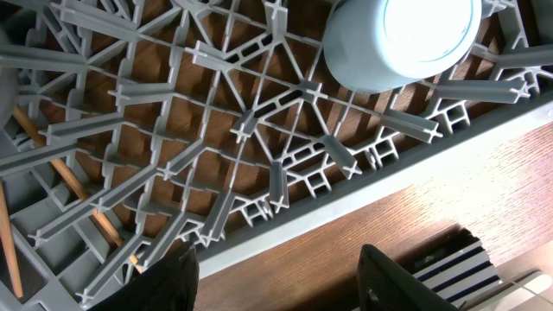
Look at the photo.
Operator: Tell me the distance between the camera and the spot at x=268, y=115.
Robot: about 23.9 centimetres
Operator: Tell me the distance between the camera and the spot at x=316, y=122.
Robot: about 25.0 centimetres
Operator: Tell me the distance between the camera and the spot at x=218, y=158.
Robot: about 26.4 centimetres
Operator: Tell me the distance between the camera and the spot at x=227, y=159.
Robot: about 26.4 centimetres
Operator: Tell me the distance between the camera and the spot at x=32, y=183.
Robot: about 25.6 centimetres
